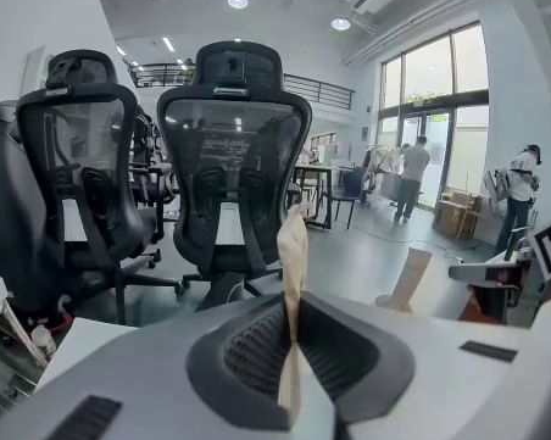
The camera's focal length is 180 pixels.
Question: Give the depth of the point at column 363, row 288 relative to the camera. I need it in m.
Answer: 1.193 meters or so.

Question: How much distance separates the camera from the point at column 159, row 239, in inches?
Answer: Approximately 34.9 inches.

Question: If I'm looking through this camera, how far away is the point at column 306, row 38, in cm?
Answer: The point at column 306, row 38 sits about 410.3 centimeters away.

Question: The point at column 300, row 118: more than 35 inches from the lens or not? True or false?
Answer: False

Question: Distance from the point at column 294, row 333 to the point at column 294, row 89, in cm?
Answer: Estimated: 651.0 centimeters.

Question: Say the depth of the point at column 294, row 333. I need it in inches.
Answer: The depth is 4.1 inches.

